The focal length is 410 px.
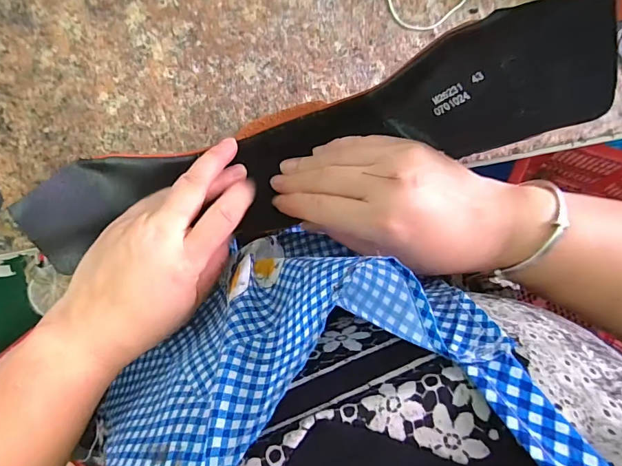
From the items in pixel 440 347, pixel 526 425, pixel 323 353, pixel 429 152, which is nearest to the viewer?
pixel 526 425

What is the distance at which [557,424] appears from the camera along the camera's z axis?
0.167 m

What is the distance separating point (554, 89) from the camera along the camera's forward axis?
0.736 ft

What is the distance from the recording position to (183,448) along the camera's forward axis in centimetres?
17.7

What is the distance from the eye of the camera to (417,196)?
224 millimetres

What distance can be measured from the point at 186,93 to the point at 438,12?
19.4cm

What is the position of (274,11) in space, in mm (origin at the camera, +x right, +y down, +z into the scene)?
(-26, -156, 271)

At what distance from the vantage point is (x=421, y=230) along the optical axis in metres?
0.225

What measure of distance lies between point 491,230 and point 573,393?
0.087m

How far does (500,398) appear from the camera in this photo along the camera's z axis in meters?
0.175

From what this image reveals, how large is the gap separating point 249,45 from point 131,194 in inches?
5.22

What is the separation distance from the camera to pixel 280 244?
0.996 feet

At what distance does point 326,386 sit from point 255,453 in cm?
4.2

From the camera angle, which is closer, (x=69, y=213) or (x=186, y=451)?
(x=186, y=451)

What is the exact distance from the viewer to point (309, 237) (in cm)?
29.6

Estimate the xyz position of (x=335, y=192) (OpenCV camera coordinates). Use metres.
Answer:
(0.013, -0.025, 0.242)

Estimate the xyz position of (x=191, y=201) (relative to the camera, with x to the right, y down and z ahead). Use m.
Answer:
(-0.071, -0.019, 0.233)

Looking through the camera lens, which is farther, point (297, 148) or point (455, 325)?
point (297, 148)

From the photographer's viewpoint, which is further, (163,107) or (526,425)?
(163,107)

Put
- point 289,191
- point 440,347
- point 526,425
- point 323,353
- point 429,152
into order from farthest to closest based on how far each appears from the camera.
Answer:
point 289,191
point 429,152
point 323,353
point 440,347
point 526,425

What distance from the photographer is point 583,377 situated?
0.187 metres

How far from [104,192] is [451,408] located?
0.747 feet

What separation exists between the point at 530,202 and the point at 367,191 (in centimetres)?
9.2
